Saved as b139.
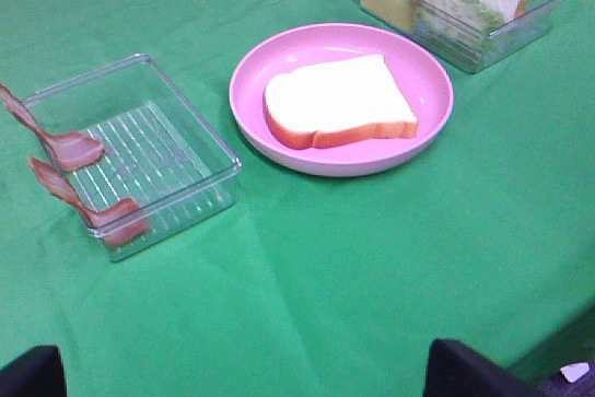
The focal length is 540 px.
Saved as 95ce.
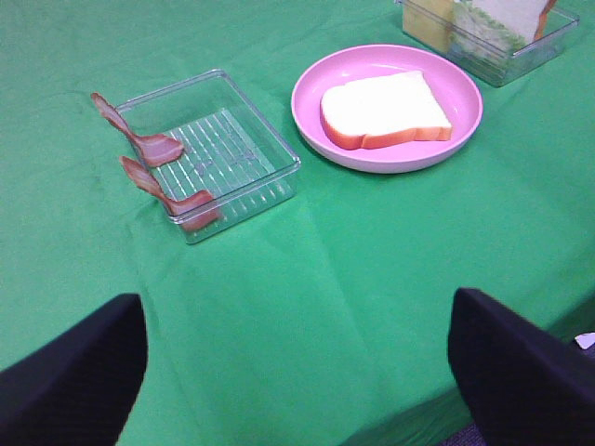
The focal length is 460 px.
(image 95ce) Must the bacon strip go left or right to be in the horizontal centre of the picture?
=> right
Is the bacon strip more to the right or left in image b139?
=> left
